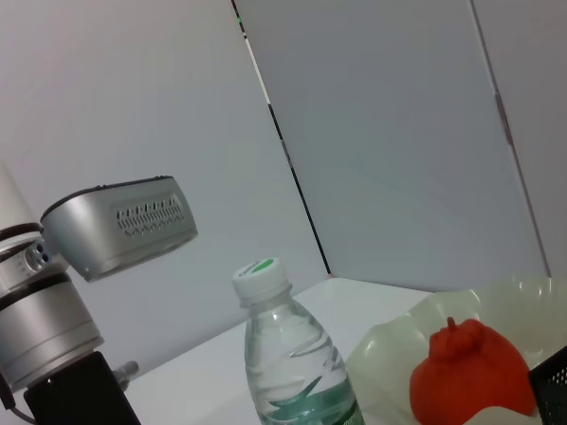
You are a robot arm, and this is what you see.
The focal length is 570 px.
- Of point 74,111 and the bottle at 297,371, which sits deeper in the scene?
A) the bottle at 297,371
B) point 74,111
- B
